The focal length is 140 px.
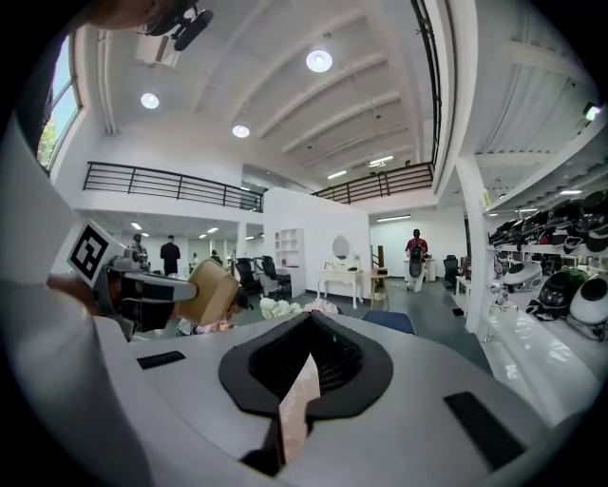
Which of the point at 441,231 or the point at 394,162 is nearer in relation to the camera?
the point at 441,231

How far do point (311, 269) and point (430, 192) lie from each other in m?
3.960

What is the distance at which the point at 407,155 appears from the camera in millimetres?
5574

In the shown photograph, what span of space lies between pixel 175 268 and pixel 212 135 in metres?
4.923

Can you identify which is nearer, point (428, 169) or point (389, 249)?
point (428, 169)

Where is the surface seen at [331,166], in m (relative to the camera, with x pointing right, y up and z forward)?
(1.286, 4.294, 7.483)

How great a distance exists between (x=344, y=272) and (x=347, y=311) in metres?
0.787

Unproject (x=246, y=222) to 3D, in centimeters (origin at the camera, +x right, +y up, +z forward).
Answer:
(-225.1, 76.9, 497.1)

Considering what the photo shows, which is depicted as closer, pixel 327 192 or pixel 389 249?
pixel 389 249

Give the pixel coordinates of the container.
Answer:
[210,290]

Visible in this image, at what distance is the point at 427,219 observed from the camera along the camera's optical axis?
13.005 ft

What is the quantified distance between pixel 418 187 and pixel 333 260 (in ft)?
10.724

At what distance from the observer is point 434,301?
2.322 meters

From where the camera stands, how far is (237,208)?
15.631ft

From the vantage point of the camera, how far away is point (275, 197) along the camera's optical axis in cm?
487.0

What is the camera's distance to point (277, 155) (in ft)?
20.714

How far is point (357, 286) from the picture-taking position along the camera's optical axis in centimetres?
286.4

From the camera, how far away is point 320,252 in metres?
3.682
